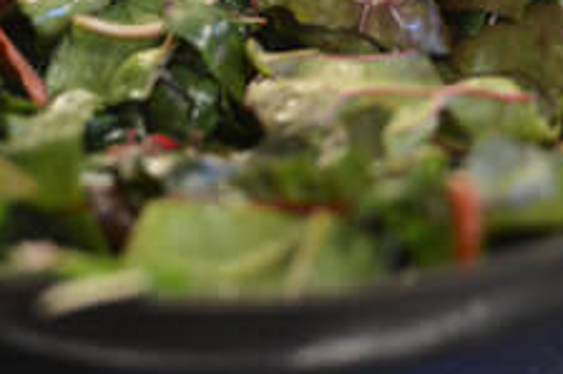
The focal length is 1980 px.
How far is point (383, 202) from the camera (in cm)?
37.6
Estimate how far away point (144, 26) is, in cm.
44.1
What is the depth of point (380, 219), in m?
0.379
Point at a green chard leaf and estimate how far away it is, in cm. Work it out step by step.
Location: (247, 249)
Edges: (126, 244), (380, 259)
Apparent size = sqrt((380 - 126)^2 + (259 - 244)^2) = 254 px
Real size: about 4.8 cm
Distance = focal length * real size / apparent size = 1980 * 4.8 / 254 = 37.4 cm
